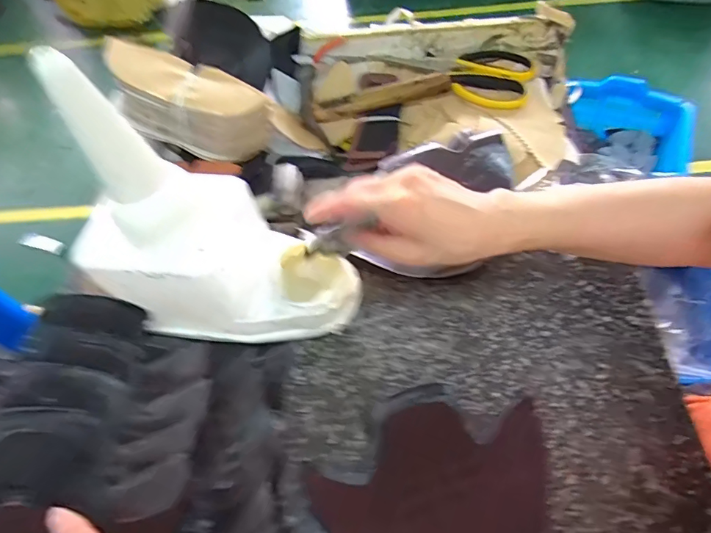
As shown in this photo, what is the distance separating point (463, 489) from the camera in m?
0.358

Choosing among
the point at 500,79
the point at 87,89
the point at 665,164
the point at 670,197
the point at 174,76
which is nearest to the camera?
the point at 87,89

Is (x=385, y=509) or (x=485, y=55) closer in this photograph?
(x=385, y=509)

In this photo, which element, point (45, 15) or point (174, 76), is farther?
point (45, 15)

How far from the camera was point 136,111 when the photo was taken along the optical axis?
1.665 ft

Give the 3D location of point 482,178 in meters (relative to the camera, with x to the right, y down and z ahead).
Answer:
(0.140, -0.096, 0.494)

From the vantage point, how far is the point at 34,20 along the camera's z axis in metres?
1.901

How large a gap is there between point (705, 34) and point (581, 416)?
191.0 centimetres

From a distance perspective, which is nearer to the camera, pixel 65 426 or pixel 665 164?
pixel 65 426

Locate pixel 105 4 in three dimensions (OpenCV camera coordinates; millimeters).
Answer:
(-936, -990, 1787)

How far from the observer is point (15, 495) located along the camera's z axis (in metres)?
0.331

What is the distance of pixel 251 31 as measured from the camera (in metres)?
0.534

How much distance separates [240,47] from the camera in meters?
0.547

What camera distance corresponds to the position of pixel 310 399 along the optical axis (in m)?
0.414

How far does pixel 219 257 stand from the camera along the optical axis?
0.383 meters

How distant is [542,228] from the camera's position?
1.103 feet

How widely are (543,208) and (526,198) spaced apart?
0.016m

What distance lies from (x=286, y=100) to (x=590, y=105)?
115.6 centimetres

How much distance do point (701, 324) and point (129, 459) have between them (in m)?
0.838

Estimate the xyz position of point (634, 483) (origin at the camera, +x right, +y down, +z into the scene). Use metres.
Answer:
(0.215, 0.167, 0.341)

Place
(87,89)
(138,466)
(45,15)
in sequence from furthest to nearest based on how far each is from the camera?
1. (45,15)
2. (138,466)
3. (87,89)

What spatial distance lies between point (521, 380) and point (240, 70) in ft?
1.563

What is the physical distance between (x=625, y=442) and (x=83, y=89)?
459mm
